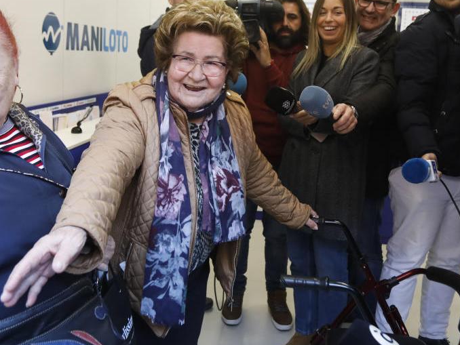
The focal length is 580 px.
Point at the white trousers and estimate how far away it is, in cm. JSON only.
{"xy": [430, 240], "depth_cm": 235.4}
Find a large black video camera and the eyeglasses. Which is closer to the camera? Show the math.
Large black video camera: pixel (256, 14), depth ≈ 228.8 cm
Eyeglasses: pixel (205, 66), depth ≈ 166.0 cm
Comparison: 166.0 < 228.8
Answer: eyeglasses
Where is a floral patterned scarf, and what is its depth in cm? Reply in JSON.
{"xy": [180, 201], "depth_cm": 157.2}
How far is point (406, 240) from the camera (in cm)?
236.0
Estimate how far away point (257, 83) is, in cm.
265.8
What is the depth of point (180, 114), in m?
1.641
